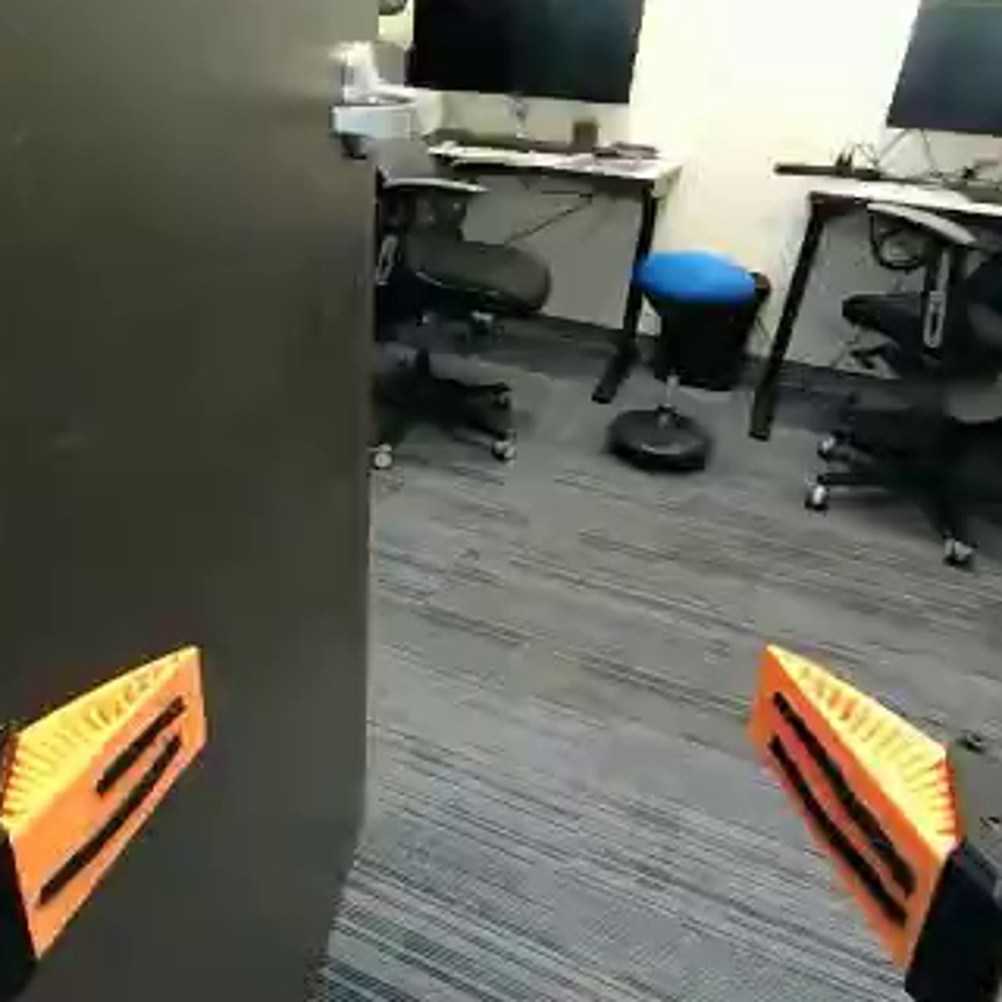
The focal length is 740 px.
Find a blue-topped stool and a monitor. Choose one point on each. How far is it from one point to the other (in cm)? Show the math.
Blue-topped stool: at (702, 295), depth ≈ 195.1 cm
Monitor: at (496, 36), depth ≈ 259.9 cm
Difference across the image ≈ 120.0 cm
Depth difference = 259.9 - 195.1 = 64.8 cm
Distance = √(difference across the image² + depth difference²) = √(120.0² + 64.8²) = 136.4 cm
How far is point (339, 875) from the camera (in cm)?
100.7
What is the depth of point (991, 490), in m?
2.299
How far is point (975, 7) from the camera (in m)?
2.063
